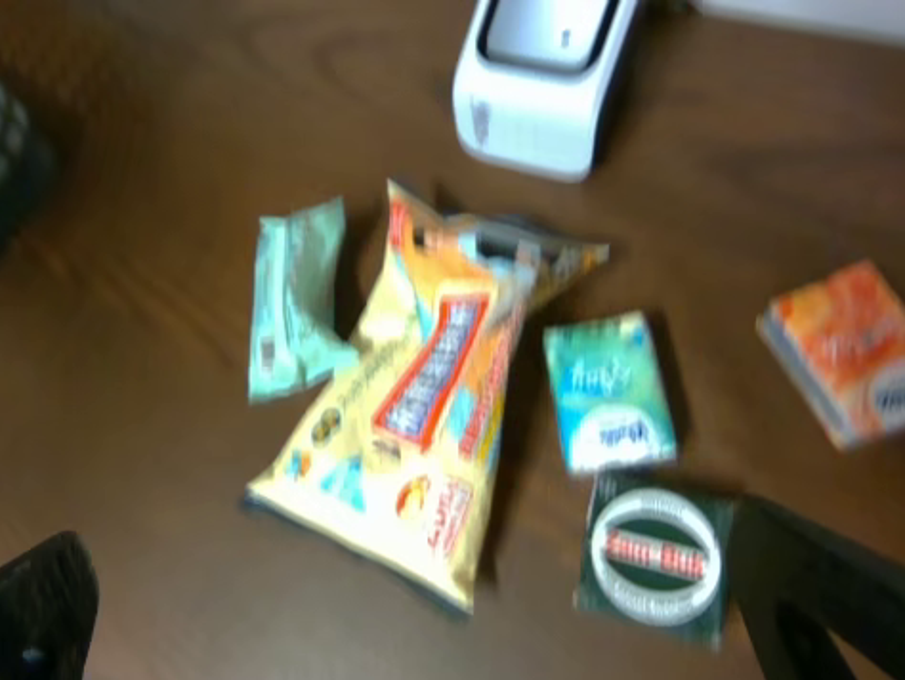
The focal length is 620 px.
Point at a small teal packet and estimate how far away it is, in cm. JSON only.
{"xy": [611, 388], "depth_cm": 30.6}
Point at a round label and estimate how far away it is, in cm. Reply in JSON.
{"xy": [663, 556], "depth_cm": 28.1}
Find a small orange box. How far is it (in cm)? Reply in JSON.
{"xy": [860, 354], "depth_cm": 28.0}
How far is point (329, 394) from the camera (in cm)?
34.0
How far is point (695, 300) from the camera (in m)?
0.338
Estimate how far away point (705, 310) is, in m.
0.335
